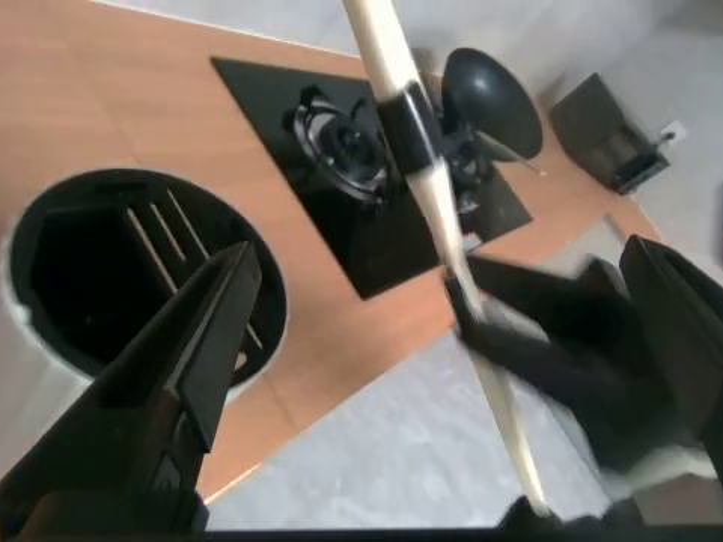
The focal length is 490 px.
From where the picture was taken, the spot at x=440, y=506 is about 1.63 metres away.
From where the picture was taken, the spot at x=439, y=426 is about 1.79 metres away.
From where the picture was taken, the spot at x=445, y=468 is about 1.72 metres away.
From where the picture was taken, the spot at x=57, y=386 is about 0.21 metres away.
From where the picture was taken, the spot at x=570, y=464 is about 2.02 metres away.
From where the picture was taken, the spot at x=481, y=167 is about 1.07 metres away.
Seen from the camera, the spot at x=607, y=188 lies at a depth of 1.75 metres.
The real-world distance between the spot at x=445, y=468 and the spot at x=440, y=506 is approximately 0.13 metres.
